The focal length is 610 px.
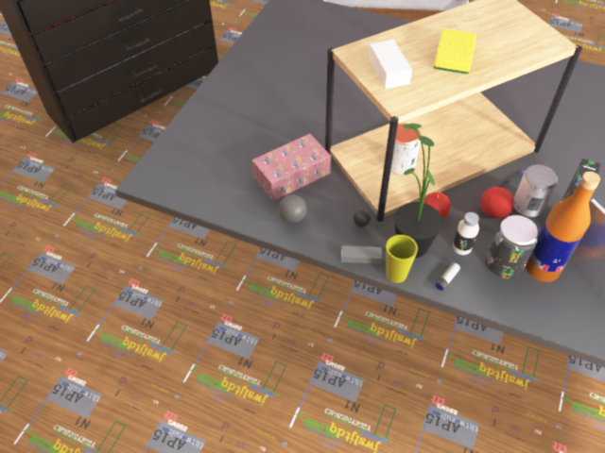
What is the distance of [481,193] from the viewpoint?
1506 mm

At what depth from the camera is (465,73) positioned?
1.29 metres

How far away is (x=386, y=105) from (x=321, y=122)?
45.2cm

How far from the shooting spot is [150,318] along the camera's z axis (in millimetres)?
2042

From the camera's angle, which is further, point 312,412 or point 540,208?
point 312,412

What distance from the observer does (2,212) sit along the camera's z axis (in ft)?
7.63

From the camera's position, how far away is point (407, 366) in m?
1.93

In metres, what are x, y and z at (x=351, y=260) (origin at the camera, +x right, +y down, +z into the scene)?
(0.110, 0.078, 1.381)

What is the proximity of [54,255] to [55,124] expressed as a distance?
704mm

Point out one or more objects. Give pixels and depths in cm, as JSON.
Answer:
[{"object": "can", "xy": [535, 191], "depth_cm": 138.7}, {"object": "jar", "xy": [511, 246], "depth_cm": 126.9}, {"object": "ball", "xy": [361, 218], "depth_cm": 141.9}, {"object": "battery", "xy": [447, 276], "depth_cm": 133.6}]

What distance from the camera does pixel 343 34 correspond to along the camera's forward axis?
6.259ft

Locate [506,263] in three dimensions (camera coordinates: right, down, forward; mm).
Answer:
(436, 80, 1311)

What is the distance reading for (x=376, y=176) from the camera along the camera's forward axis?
152.3 cm

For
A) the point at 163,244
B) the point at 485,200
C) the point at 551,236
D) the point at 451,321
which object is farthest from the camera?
the point at 163,244

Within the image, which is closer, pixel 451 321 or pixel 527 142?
pixel 527 142

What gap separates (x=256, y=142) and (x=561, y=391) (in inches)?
47.07

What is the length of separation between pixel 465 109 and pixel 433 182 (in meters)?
0.50

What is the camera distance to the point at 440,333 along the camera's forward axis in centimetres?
199.7
